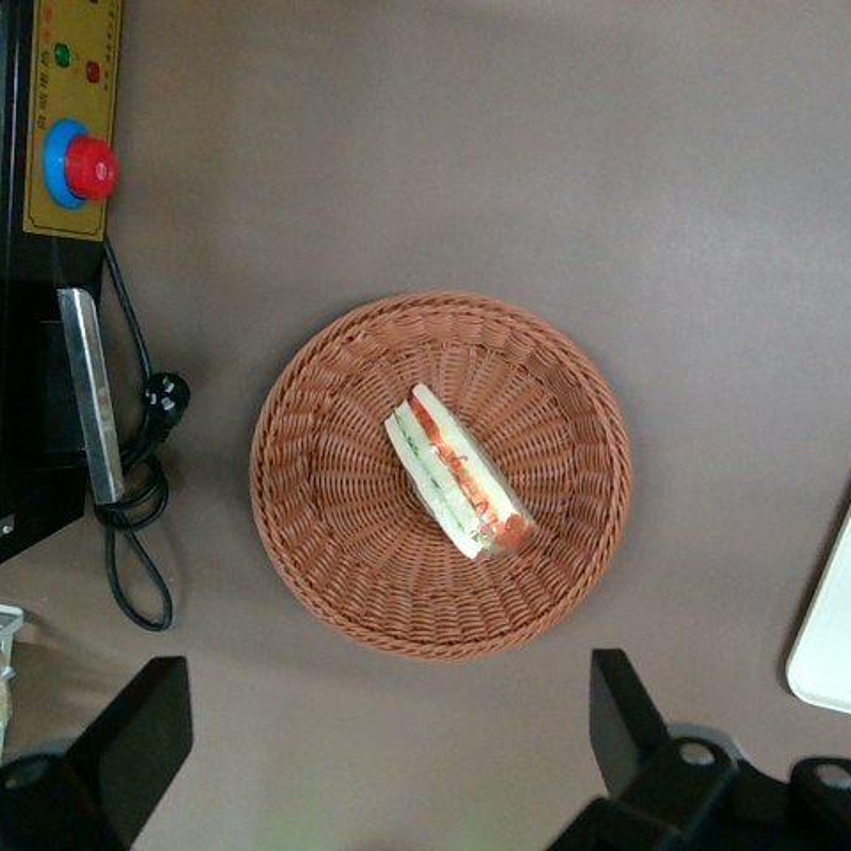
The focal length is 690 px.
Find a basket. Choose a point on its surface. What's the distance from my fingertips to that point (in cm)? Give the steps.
Where the fingertips would meet: at (428, 654), depth: about 16.3 cm
Basket: at (351, 539), depth: about 58.2 cm
Forward = object depth - fingertip depth = 58.2 - 16.3 = 41.9 cm
Right of the fingertips: about -9.6 cm
Down from the fingertips: about 3.7 cm
Distance = sqrt(forward^2 + right^2 + down^2) = sqrt(41.9^2 + (-9.6)^2 + 3.7^2) = 43.1 cm
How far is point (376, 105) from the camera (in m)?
0.524
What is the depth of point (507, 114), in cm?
52.5
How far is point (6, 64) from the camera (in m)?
0.401
